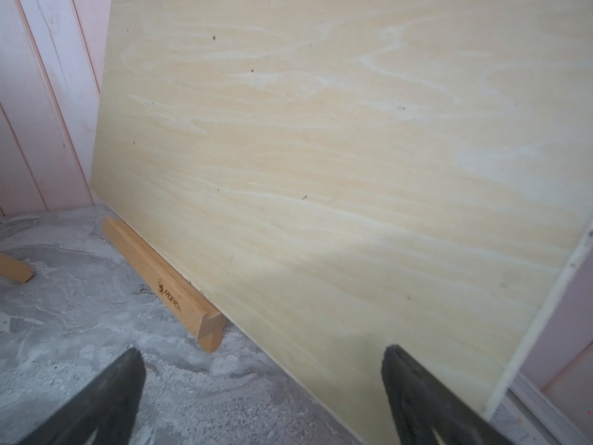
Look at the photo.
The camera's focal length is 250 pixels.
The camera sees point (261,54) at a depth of 156 mm.
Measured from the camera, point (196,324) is 175 mm away.
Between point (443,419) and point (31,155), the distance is 570 mm.
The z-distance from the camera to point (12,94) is 316 mm.
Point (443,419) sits 70 mm from the camera.
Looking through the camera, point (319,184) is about 138 mm away.
